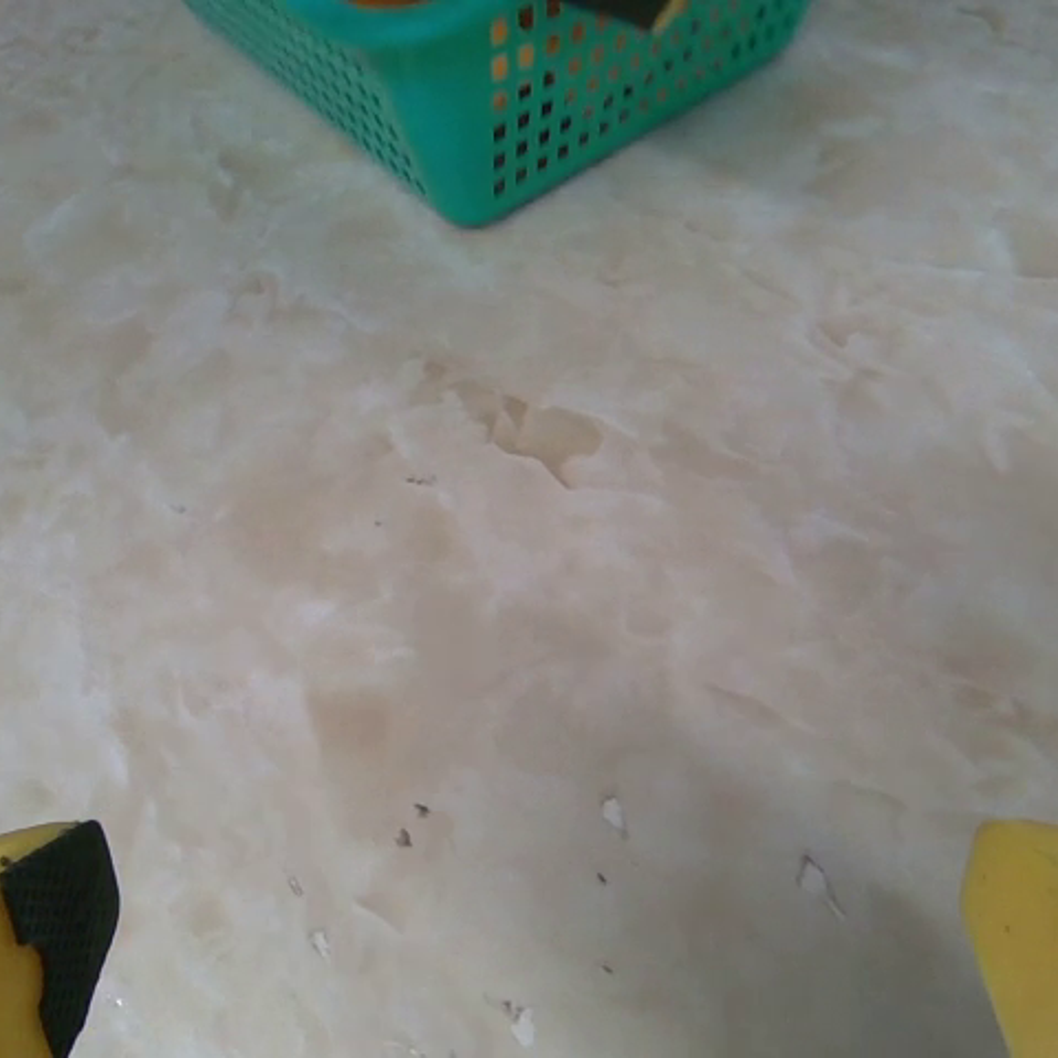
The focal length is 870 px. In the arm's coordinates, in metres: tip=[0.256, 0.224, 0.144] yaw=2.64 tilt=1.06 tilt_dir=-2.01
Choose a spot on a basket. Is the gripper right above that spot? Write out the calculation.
Basket: at (486, 100)
Where the gripper would land: (605, 1008)
Offset right in the image ≈ -0.023 m
Offset up in the image ≈ 0.273 m
Image right, in the arm's axes = (cos(yaw), sin(yaw)) = (cos(2.64), sin(2.64)) = (-0.877, 0.481)
Image up, in the arm's axes = (-sin(yaw), cos(yaw)) = (-0.481, -0.877)
Move = offset right × image right + offset up × image up = -0.023 × (-0.877, 0.481) + 0.273 × (-0.481, -0.877) = (-0.111, -0.250) m
Goal = tip + move = (0.256, 0.224) + (-0.111, -0.250) = (0.145, -0.026) m
Length of the move = √((-0.111)² + (-0.250)²) = 0.274 m
Lined up (within 0.02 m)? 0.274 ≥ 0.02, so no
